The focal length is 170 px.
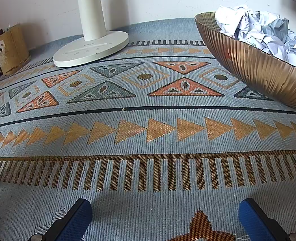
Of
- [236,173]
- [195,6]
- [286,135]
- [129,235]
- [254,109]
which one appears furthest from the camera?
[195,6]

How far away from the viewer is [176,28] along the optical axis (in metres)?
0.36

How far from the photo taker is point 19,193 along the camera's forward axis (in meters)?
0.11

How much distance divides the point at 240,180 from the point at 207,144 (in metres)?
0.04

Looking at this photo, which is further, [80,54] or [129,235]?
[80,54]

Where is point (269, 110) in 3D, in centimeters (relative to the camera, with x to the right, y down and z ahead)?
(13.2, -1.5, 16.0)

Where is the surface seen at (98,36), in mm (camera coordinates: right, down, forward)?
(-106, -179, 329)

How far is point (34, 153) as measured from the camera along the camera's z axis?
145 mm

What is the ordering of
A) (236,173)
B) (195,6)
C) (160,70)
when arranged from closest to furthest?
(236,173)
(160,70)
(195,6)

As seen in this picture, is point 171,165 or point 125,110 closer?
point 171,165

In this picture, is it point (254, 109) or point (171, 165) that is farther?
point (254, 109)

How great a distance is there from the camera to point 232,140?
0.14 metres

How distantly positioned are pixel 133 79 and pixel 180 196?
0.522ft

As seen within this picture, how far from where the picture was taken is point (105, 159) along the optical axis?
133 millimetres

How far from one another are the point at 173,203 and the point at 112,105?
119 millimetres

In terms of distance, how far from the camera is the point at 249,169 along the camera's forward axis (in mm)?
113

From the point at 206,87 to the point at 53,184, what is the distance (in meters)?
0.18

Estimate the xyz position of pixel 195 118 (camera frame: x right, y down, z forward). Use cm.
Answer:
(4.3, -0.3, 15.8)

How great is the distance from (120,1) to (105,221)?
416 mm

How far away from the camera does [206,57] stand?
25.5 cm

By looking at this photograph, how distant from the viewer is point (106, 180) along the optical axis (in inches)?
4.67

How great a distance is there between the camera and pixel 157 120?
159mm

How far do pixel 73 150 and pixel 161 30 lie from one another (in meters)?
0.34
